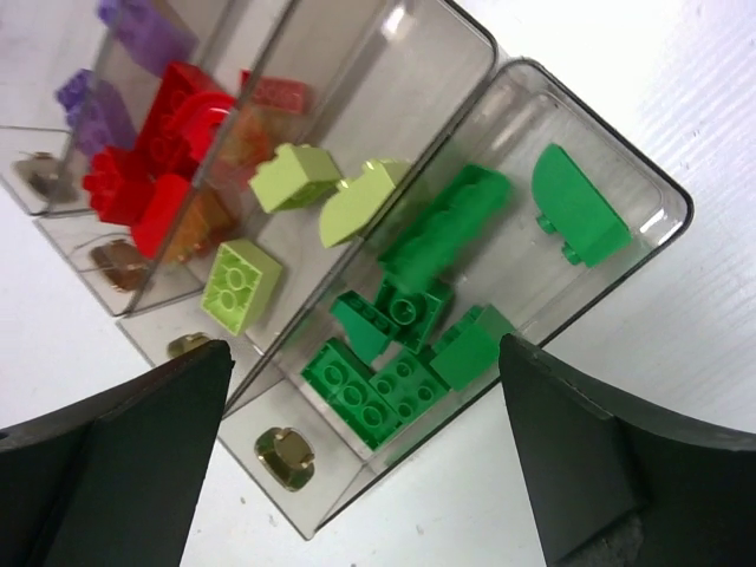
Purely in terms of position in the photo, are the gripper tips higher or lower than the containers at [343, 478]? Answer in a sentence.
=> In the photo, the gripper tips appear higher than the containers at [343, 478].
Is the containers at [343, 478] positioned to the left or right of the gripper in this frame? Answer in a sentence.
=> Relative to the gripper, the containers at [343, 478] is on the left.
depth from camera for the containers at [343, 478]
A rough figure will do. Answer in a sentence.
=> Measured from the camera, the containers at [343, 478] is 11 inches away.
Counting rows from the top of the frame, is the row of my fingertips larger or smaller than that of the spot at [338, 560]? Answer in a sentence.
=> The row number is smaller for the fingertips.
